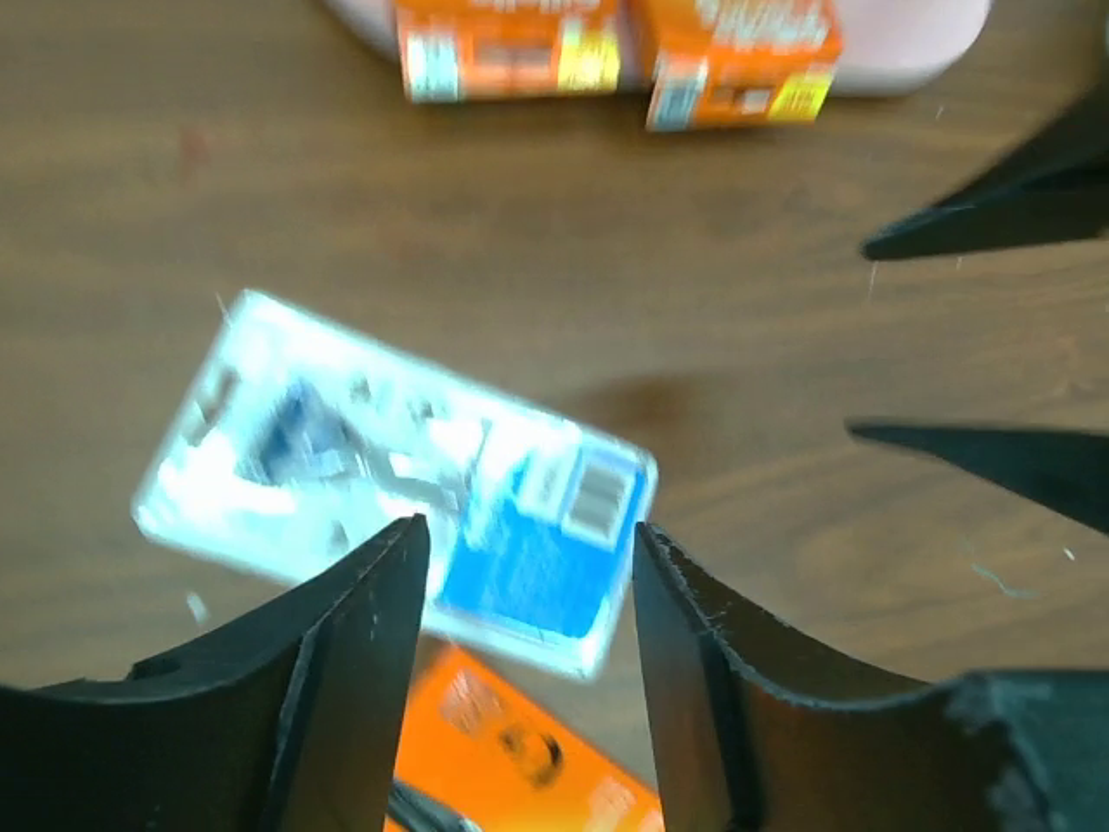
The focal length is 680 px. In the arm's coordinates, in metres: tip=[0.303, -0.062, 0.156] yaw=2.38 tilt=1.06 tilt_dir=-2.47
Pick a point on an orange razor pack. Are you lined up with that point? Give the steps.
Orange razor pack: pixel (463, 47)
Where the gripper would land if lowered straight down: (463, 545)
Gap right in the picture ~ -0.010 m
Gap up in the picture ~ 0.209 m
Picture right, in the arm's axes = (cos(yaw), sin(yaw)) = (cos(2.38), sin(2.38)) = (-0.724, 0.690)
Picture up, in the arm's axes = (-sin(yaw), cos(yaw)) = (-0.690, -0.724)
Move = gap right * picture right + gap up * picture up = -0.010 * (-0.724, 0.690) + 0.209 * (-0.690, -0.724) = (-0.137, -0.158) m
Goal = tip + move = (0.303, -0.062) + (-0.137, -0.158) = (0.166, -0.220) m
Distance to move = sqrt((-0.137)**2 + (-0.158)**2) = 0.209 m
Lined up (within 0.02 m)? 0.209 >= 0.02, so no
